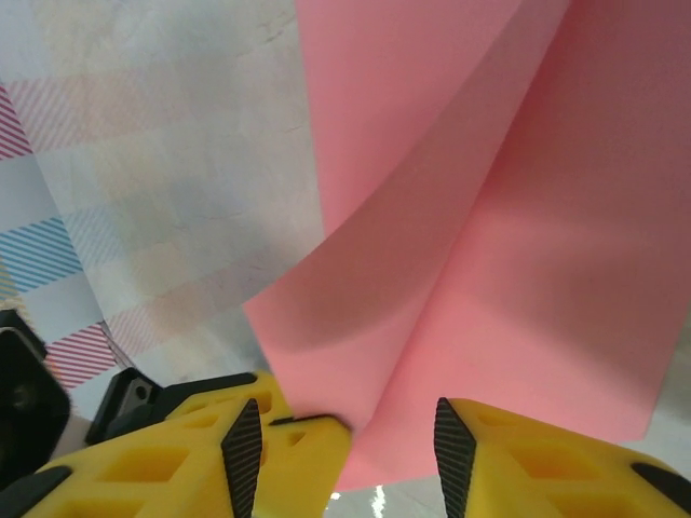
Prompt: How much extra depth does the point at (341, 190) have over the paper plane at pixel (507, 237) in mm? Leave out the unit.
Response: 35

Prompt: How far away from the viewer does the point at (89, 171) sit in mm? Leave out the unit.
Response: 346

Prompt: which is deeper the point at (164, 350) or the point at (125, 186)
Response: point at (164, 350)

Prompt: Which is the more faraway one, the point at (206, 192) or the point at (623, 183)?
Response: point at (206, 192)

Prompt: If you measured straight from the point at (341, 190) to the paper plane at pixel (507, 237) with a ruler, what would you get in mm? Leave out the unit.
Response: 55

